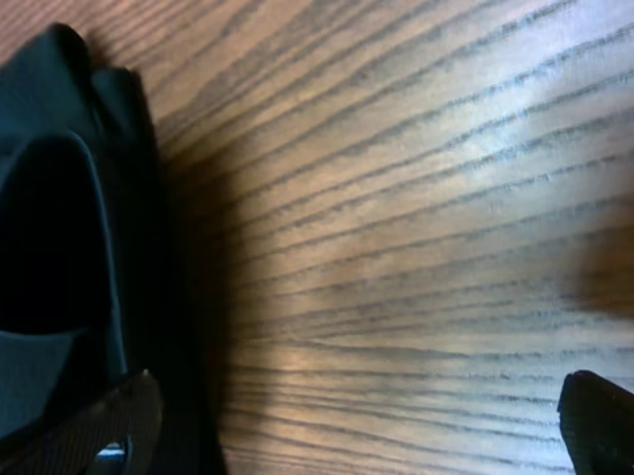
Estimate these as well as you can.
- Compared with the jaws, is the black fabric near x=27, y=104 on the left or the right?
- left
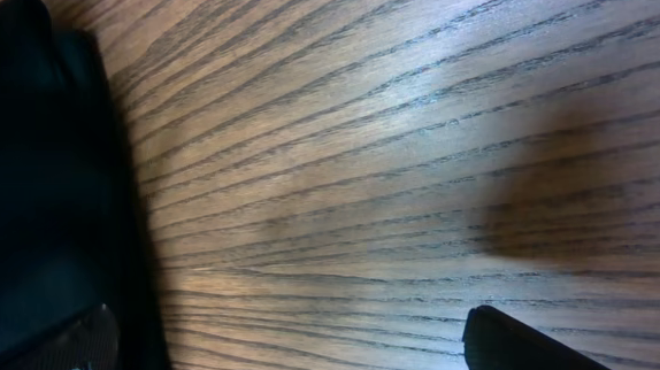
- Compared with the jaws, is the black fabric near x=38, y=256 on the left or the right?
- left
